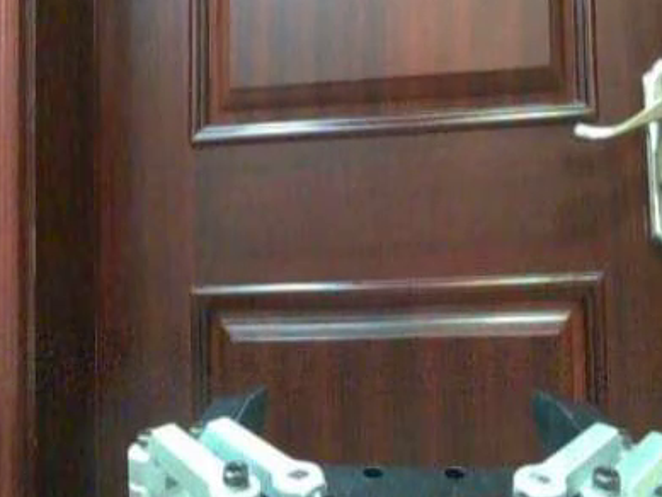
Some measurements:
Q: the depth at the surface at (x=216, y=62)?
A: Somewhere near 25.5 in.
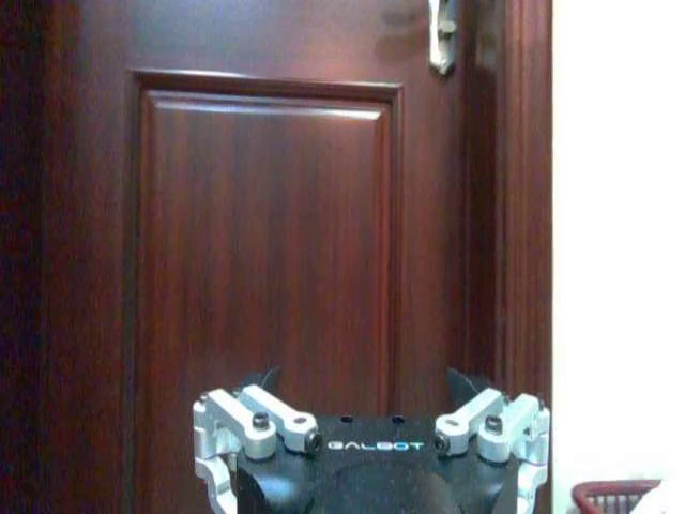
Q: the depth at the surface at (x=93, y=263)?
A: Somewhere near 21.4 in.
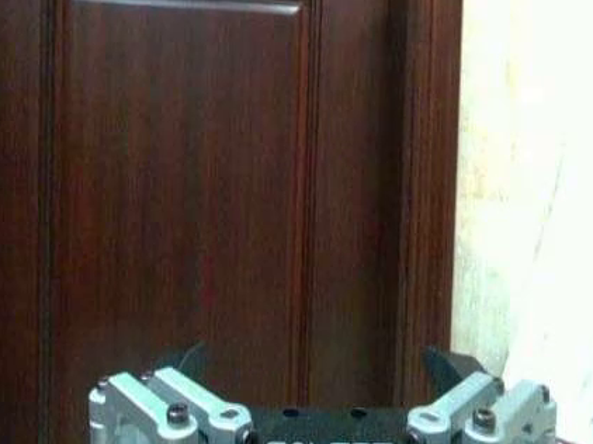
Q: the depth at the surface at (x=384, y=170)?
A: Somewhere near 29.8 in.
